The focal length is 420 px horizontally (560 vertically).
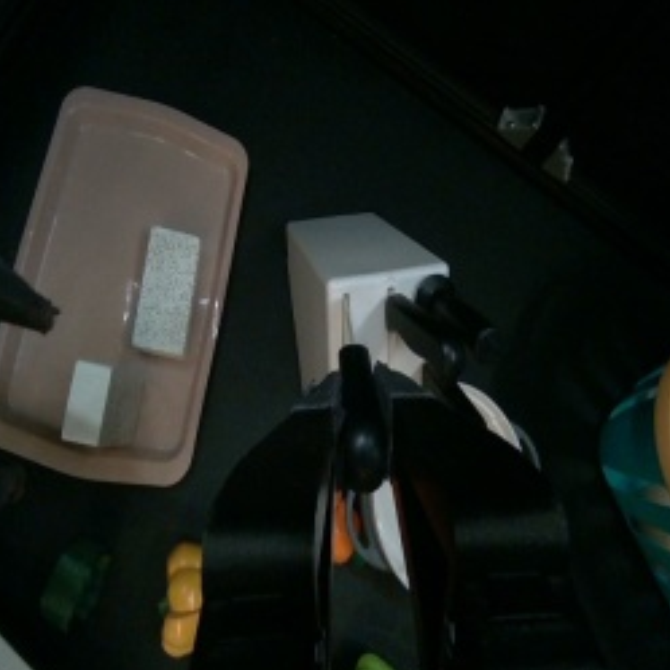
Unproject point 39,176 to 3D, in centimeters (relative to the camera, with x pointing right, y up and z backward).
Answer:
(-24.6, 9.9, -35.0)

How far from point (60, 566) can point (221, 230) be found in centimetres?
21.8

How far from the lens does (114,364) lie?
1.096 feet

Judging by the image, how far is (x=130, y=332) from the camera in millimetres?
339

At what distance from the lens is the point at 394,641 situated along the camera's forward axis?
1.094ft

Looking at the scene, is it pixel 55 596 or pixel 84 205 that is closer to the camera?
pixel 55 596

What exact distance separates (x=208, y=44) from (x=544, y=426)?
408 millimetres

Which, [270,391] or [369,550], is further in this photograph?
[270,391]

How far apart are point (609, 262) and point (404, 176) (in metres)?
0.220

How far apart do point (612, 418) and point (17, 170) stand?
0.533 m

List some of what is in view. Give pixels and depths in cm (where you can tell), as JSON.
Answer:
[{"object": "pink tray", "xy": [73, 267], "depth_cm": 33.9}, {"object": "white knife block", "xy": [367, 278]}]

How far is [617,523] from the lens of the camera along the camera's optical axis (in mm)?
379

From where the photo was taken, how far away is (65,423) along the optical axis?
0.826 feet

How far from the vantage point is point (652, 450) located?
312 millimetres

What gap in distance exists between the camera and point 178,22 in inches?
15.35

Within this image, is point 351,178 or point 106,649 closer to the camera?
point 106,649

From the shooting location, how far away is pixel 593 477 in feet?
1.255

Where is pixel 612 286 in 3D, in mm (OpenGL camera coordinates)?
(278, 36, -418)
